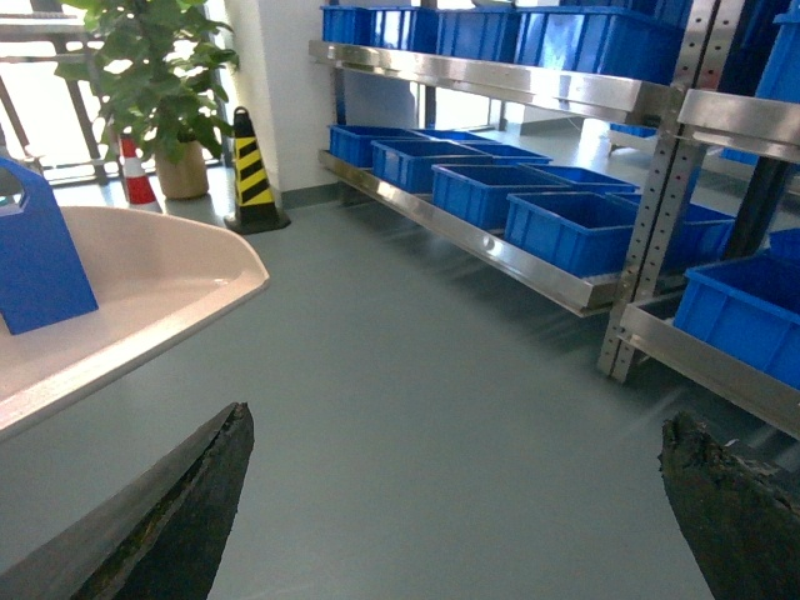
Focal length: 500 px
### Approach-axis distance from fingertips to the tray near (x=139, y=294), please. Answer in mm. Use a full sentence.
Looking down the gripper's axis, the fingertips are behind the tray near (x=139, y=294) by 195 mm.

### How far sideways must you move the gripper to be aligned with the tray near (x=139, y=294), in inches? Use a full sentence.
For the fingers to line up with the tray near (x=139, y=294), the hand should shift 7.1 in left.

